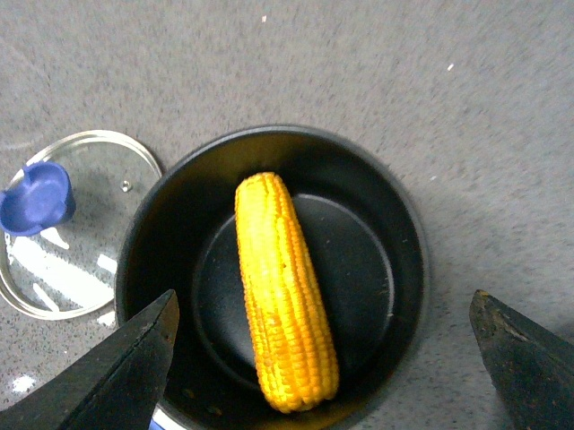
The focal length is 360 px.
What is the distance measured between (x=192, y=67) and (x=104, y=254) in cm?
19.3

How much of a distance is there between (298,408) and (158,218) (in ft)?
0.46

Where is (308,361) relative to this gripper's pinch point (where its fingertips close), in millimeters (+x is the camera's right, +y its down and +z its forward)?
(5, 61, 109)

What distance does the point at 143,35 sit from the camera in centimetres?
36.9

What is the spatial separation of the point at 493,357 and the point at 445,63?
0.920ft

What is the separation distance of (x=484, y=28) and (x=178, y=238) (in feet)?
1.01

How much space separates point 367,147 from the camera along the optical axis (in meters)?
0.29

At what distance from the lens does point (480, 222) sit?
0.26 m

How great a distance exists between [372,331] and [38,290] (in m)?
0.27

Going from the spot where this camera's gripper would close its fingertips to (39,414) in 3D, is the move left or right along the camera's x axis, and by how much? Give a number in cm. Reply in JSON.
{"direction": "left", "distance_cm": 4.9}

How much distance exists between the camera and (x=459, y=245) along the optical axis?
10.00 inches

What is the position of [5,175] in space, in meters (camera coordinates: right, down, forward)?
(-0.274, -0.043, 0.344)

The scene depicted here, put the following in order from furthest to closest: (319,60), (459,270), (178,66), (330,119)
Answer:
(178,66) > (319,60) > (330,119) > (459,270)

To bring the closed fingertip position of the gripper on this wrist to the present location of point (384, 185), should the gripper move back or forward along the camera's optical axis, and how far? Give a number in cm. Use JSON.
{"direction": "forward", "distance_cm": 9.4}

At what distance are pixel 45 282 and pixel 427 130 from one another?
340 millimetres

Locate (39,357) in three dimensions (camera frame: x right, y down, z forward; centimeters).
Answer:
(-19.6, 11.0, 27.9)

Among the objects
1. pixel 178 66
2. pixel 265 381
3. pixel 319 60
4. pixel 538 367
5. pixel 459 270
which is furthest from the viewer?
pixel 178 66

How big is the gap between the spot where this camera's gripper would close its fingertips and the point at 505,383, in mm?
51

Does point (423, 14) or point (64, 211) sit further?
point (423, 14)

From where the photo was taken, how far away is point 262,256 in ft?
0.75

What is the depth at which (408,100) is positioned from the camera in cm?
29.5

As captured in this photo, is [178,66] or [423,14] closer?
[423,14]

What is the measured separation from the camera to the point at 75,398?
0.204 ft

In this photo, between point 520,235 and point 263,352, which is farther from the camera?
point 520,235

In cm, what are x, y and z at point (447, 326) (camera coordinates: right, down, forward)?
(10.8, 7.2, 23.9)

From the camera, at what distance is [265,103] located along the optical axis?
317 millimetres

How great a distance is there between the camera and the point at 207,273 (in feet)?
0.89
